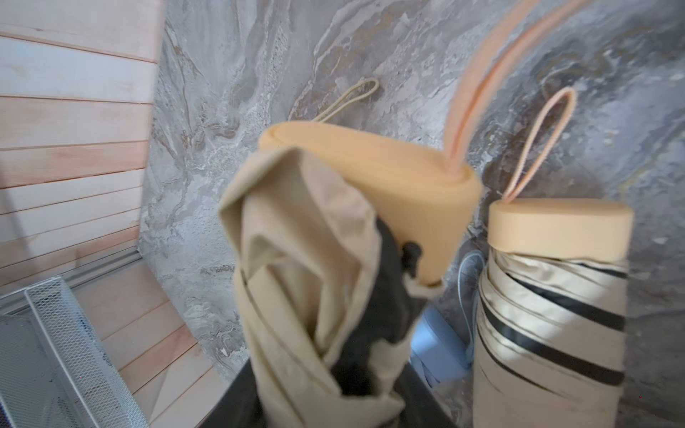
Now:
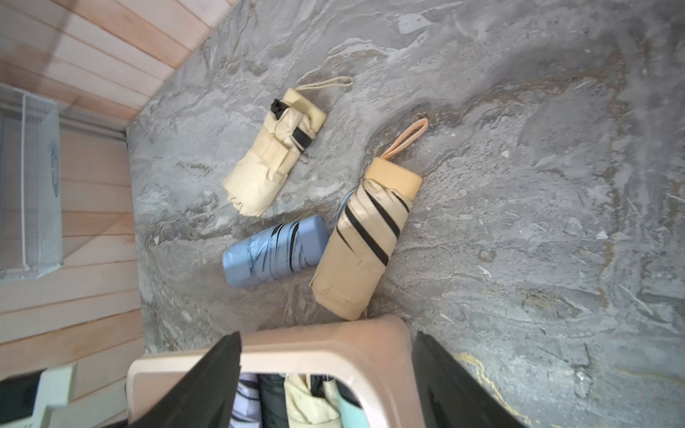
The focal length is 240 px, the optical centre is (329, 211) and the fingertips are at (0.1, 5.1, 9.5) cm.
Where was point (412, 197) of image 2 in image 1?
[629, 255]
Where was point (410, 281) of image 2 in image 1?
[661, 371]
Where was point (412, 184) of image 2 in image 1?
[621, 234]
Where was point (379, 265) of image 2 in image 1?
[612, 392]
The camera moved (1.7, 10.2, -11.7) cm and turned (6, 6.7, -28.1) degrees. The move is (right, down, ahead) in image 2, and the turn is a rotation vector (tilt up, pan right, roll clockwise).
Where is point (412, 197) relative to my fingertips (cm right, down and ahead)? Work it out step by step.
Match in image 1: (629, 255)
Lens distortion: small
Without the rotation = (629, 255) rotated by (-6, -6.7, 28.1) degrees = (524, 396)
Disparity in y = 396 - 197 = 199 px
Pixels from centre = 396 - 211 = 185 px
Depth = (focal length * move down - pixels from centre * move ahead) / disparity = (240 * 10.2 - 185 * (-11.7)) / 199 = (2448 - (-2164.5)) / 199 = 4612.5 / 199 = 23.2 cm
Right of the camera ~ 8.1 cm
Down from the camera ~ -1.2 cm
From the fingertips = (right, down, depth) - fingertips = (8.1, -1.2, 23.2) - (0.1, 5.1, 9.5) = (8.0, -6.3, 13.7) cm
Between the fingers? no
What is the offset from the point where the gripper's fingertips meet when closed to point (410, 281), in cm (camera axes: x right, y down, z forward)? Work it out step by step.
Match in image 1: (661, 371)
Lens distortion: small
Without the rotation = (661, 371) rotated by (-6, -6.7, 28.1) degrees = (509, 519)
Disparity in y = 519 - 281 = 238 px
Pixels from centre = 519 - 211 = 308 px
Depth = (focal length * move down - pixels from centre * move ahead) / disparity = (240 * 10.2 - 308 * (-11.7)) / 238 = (2448 - (-3603.6)) / 238 = 6051.6 / 238 = 25.4 cm
Right of the camera ~ 8.7 cm
Down from the camera ~ 7.0 cm
From the fingertips = (right, down, depth) - fingertips = (8.7, 7.0, 25.4) - (0.1, 5.1, 9.5) = (8.6, 1.9, 15.9) cm
Between the fingers? no
